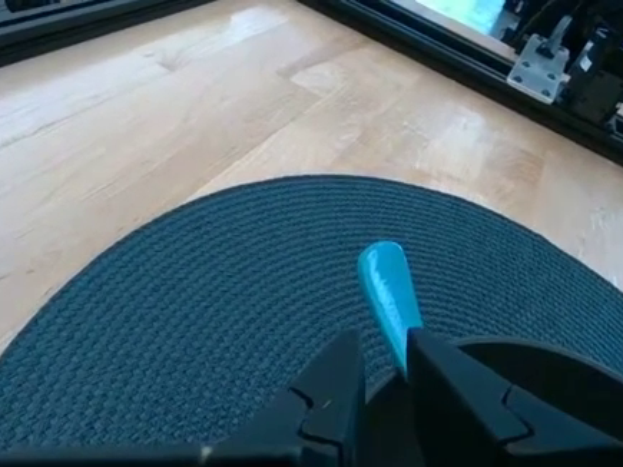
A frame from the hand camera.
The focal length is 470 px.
I need to point straight at the blue utensil at [384, 271]. How much left/right, how much up/down (centimeters)? Count left and down as positive.
-0.2, -1.0
